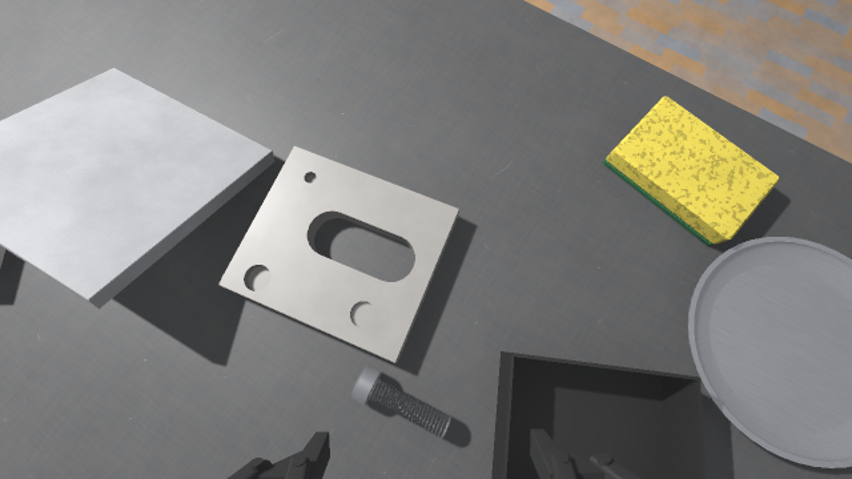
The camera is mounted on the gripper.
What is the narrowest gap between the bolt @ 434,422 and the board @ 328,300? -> ~0.01 metres
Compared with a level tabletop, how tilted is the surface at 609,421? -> ~0 degrees
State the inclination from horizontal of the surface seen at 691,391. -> ~89 degrees
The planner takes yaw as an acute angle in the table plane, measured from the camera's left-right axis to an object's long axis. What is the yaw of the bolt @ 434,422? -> ~26 degrees
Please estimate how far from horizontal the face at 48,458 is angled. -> ~0 degrees
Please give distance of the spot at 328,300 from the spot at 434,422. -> ~0.11 metres
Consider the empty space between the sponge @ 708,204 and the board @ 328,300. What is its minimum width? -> ~0.13 metres
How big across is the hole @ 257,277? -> ~0.02 metres
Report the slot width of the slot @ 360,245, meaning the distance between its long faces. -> ~0.04 metres
